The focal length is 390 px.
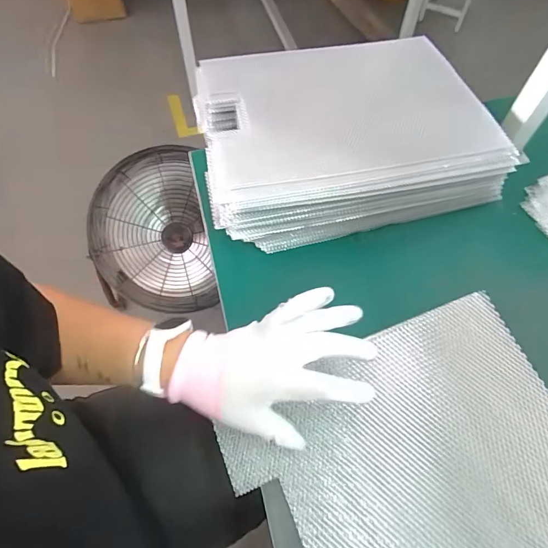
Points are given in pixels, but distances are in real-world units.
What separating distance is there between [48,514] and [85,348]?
0.172 m

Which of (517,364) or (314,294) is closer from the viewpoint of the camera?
(314,294)

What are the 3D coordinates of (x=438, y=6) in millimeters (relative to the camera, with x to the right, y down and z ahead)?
(778, -1267, 1849)

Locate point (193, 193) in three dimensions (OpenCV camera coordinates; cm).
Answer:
(-20.3, -20.5, 100.1)

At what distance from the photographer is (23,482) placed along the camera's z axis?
8.62 inches

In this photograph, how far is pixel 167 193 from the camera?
101.7 centimetres

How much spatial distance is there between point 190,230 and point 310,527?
0.811m

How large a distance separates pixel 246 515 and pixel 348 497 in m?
0.221

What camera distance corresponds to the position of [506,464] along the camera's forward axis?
0.378m

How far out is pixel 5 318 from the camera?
0.267 metres

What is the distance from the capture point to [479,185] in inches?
18.03

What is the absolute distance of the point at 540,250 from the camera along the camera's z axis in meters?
0.504

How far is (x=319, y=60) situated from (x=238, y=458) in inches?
20.11

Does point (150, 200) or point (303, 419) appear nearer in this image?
point (303, 419)

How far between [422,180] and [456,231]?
0.404ft

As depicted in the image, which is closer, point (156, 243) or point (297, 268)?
point (297, 268)

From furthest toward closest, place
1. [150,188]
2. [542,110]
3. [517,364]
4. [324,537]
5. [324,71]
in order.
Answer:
[150,188] → [324,71] → [542,110] → [517,364] → [324,537]

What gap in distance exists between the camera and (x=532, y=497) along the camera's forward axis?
0.362m

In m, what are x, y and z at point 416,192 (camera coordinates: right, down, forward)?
(0.164, -0.093, 0.451)

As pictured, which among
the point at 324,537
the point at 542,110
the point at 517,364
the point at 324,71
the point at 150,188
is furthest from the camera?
the point at 150,188

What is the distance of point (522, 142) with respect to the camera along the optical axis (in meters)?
0.523

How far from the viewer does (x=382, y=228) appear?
504 mm

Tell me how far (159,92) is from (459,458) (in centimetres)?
227.4
